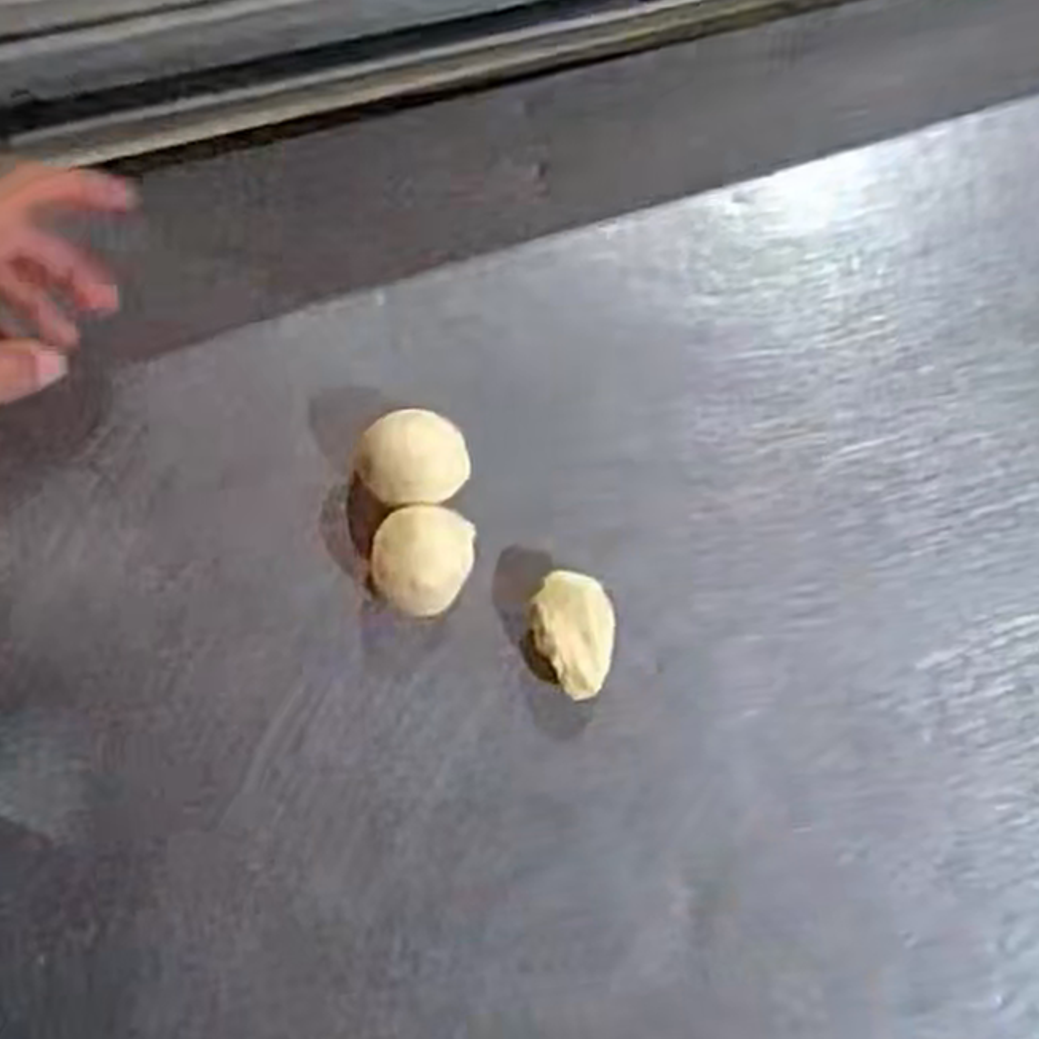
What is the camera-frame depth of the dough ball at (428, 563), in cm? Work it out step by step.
Opposite edges: (419, 505), (419, 620)
True span across the line of sight ≈ 4.8 cm
Span in pixels = 620 - 505 = 115 px
Focal length ≈ 1270 px
Distance from the camera = focal length × true span / span in pixels = 1270 × 4.8 / 115 = 53.0 cm
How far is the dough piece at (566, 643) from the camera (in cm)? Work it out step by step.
Opposite edges: (572, 570), (572, 701)
True span across the line of sight ≈ 5.4 cm
Span in pixels = 701 - 570 = 131 px
Distance from the camera = focal length × true span / span in pixels = 1270 × 5.4 / 131 = 52.4 cm
